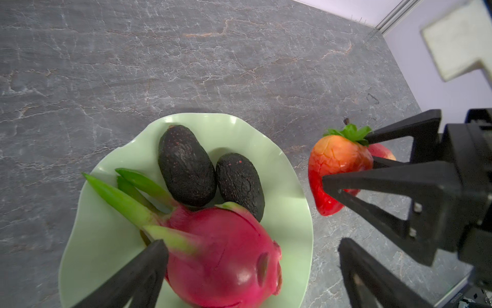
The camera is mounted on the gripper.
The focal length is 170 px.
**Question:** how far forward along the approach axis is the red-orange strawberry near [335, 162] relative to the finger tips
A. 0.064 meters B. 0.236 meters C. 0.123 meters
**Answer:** A

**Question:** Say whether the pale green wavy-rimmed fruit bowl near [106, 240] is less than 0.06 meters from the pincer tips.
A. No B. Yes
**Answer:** A

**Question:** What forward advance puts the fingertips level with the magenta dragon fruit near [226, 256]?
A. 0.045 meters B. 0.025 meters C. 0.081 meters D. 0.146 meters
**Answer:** B

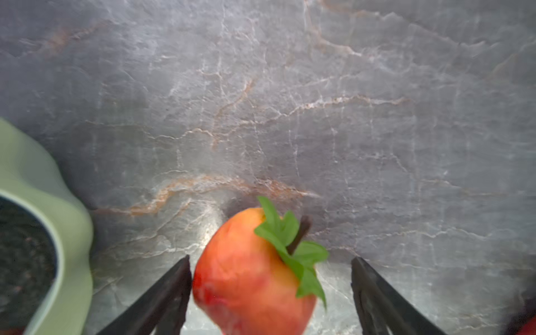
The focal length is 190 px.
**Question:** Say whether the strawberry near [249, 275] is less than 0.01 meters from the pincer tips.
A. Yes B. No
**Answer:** B

